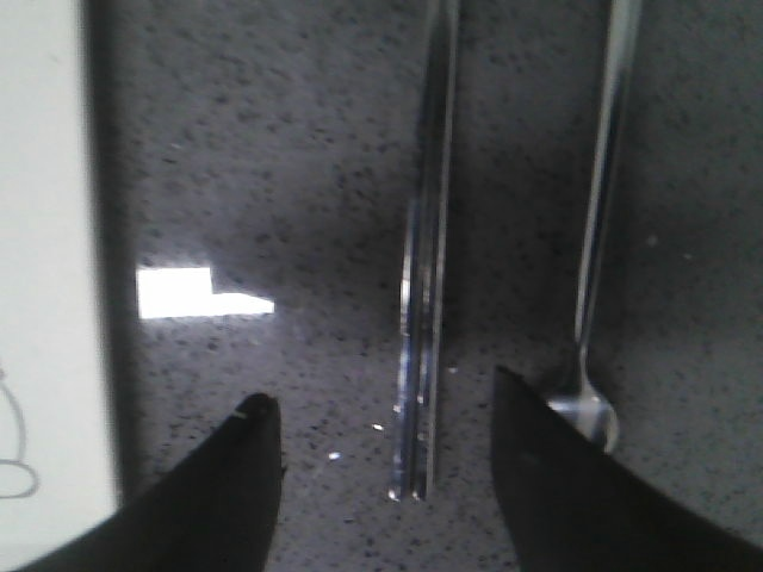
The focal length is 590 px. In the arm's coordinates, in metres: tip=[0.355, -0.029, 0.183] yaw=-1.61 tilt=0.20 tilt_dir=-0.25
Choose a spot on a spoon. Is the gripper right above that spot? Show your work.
Spoon: pixel (576, 399)
Spot straight below the gripper: (380, 339)
Gap right in the picture ≈ 0.063 m
Gap up in the picture ≈ -0.022 m
Picture right, in the arm's axes = (cos(yaw), sin(yaw)) = (cos(-1.61), sin(-1.61)) = (-0.039, -0.999)
Picture up, in the arm's axes = (-sin(yaw), cos(yaw)) = (0.999, -0.039)
Move = gap right * picture right + gap up * picture up = 0.063 * (-0.039, -0.999) + (-0.022) * (0.999, -0.039) = (-0.024, -0.062) m
Goal = tip + move = (0.355, -0.029) + (-0.024, -0.062) = (0.331, -0.091) m
Length of the move = sqrt((-0.024)^2 + (-0.062)^2) = 0.066 m
Lined up (within 0.02 m)? 0.066 >= 0.02, so no
